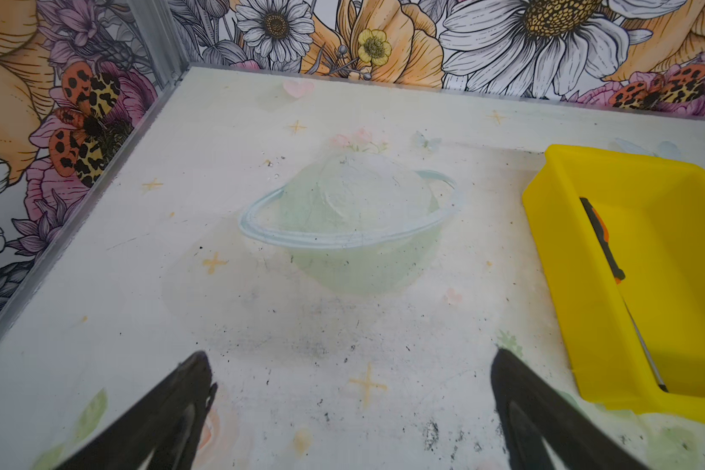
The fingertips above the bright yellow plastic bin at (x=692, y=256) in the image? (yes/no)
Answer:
No
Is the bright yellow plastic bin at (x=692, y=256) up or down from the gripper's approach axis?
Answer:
Down
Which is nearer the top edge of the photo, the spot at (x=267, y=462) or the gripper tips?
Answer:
The gripper tips
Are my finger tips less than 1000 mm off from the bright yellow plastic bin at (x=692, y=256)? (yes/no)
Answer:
Yes
